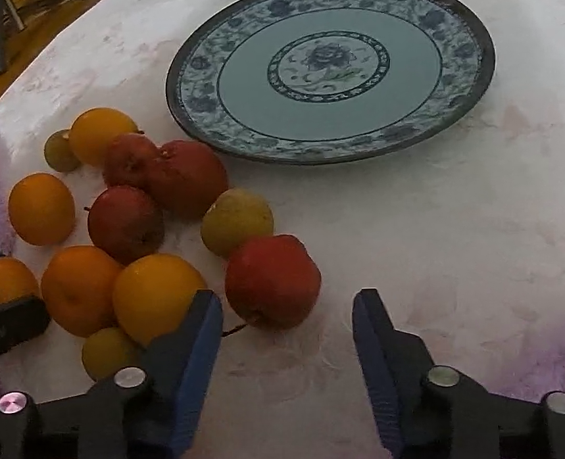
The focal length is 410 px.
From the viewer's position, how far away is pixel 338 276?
14.6 cm

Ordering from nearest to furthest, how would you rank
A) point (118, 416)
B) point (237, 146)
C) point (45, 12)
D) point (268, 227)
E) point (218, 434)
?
1. point (118, 416)
2. point (218, 434)
3. point (268, 227)
4. point (237, 146)
5. point (45, 12)

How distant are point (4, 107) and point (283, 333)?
12.70 inches

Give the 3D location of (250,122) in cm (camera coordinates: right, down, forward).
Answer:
(-1.6, -5.2, 19.2)

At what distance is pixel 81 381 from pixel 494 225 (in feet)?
0.57

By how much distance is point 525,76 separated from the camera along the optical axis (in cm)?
17.7

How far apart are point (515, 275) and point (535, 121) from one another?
0.08 meters

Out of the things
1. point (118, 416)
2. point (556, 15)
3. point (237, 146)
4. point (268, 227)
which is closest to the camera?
point (118, 416)

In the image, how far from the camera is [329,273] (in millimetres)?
147

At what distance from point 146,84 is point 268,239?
171 millimetres

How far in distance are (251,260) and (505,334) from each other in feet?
0.29

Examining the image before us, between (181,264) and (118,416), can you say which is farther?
(181,264)

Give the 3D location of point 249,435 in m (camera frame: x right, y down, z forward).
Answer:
(-0.011, 0.069, 0.122)

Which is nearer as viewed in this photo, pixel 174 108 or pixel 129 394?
pixel 129 394

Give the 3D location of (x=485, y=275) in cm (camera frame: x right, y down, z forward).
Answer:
(7.2, 1.8, 13.2)

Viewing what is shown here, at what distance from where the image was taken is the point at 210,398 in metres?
0.13

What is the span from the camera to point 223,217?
14.4 centimetres

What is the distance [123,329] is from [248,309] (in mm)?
47

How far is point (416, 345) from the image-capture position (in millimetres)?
91

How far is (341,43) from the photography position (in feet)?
0.71

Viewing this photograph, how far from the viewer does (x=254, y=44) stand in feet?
0.76

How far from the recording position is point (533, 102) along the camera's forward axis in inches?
6.57

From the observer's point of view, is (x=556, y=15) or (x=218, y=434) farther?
(x=556, y=15)
